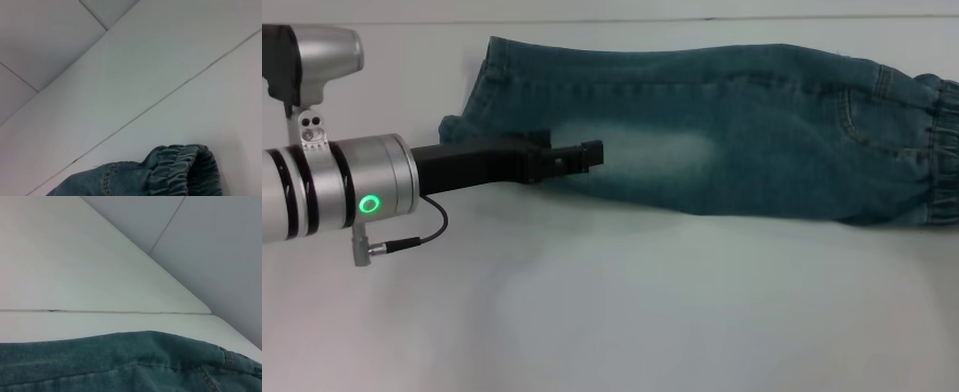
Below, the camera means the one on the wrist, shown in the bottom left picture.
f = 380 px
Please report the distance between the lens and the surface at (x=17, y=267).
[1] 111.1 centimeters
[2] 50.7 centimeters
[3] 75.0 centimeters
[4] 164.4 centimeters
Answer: 2
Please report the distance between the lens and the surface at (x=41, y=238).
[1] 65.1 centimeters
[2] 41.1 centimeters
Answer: 1
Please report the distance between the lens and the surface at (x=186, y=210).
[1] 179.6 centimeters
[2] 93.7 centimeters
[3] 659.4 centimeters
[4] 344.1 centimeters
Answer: 2
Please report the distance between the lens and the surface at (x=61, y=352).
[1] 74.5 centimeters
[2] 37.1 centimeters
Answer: 2
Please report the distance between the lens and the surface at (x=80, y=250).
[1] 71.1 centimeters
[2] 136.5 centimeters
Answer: 1
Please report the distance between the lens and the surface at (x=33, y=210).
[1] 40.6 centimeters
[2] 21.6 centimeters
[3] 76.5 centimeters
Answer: 3
